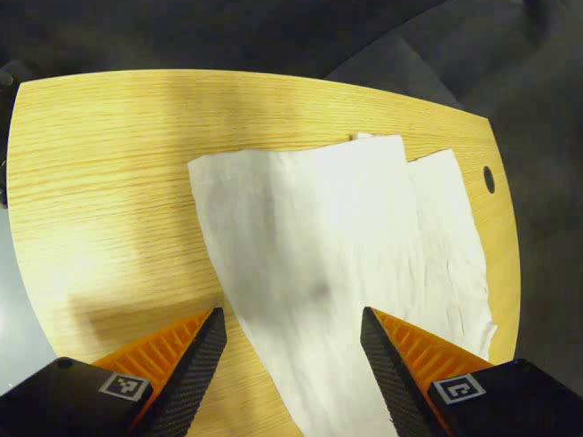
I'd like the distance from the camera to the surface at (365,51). 48.2 cm
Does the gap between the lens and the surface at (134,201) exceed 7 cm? yep
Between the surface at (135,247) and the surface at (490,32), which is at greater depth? the surface at (490,32)
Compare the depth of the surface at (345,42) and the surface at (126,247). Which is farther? the surface at (345,42)
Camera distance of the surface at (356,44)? 47.4 cm
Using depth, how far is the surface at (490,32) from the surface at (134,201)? 64.1 cm
